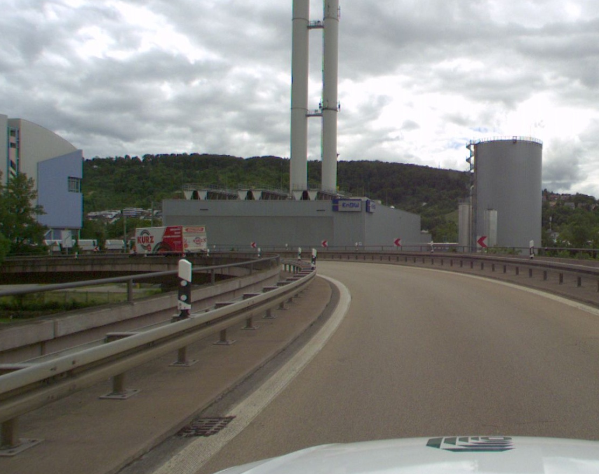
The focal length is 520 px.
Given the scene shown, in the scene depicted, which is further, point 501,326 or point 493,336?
point 501,326

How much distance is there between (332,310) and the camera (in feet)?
41.6

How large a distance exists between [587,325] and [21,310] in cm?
7938

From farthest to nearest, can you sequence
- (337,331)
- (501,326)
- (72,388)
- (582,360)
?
(337,331)
(501,326)
(582,360)
(72,388)

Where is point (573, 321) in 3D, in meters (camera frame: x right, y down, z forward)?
(4.75, 1.50, 8.33)

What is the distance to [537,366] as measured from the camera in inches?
224

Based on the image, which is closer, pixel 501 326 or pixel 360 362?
pixel 360 362

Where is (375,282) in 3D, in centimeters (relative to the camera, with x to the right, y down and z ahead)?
(296, 175, 2039)

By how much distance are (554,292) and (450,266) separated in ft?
42.6

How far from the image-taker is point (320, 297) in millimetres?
15108

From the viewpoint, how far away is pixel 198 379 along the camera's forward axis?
640cm

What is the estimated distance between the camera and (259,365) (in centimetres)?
717

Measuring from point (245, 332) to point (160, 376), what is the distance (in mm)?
2751

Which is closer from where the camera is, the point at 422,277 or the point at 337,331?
the point at 337,331

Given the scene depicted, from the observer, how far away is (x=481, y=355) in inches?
256

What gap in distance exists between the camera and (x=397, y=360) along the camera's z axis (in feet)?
22.4

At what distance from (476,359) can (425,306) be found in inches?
231

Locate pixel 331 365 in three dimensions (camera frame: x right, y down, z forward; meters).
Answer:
(0.43, 1.63, 6.90)

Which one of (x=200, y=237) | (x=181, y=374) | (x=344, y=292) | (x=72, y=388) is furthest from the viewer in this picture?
(x=200, y=237)

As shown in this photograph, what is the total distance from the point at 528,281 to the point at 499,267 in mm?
7429

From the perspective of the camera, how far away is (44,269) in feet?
201

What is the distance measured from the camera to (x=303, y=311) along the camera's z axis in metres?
12.0

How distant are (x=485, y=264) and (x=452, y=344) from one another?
60.2 ft
